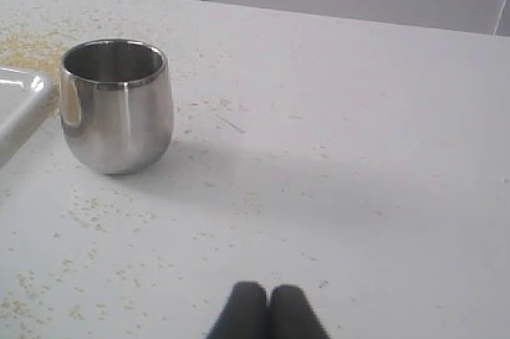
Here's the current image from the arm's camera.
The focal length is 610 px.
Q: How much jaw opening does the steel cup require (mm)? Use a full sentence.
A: Width-wise, the steel cup comes in at 73 mm.
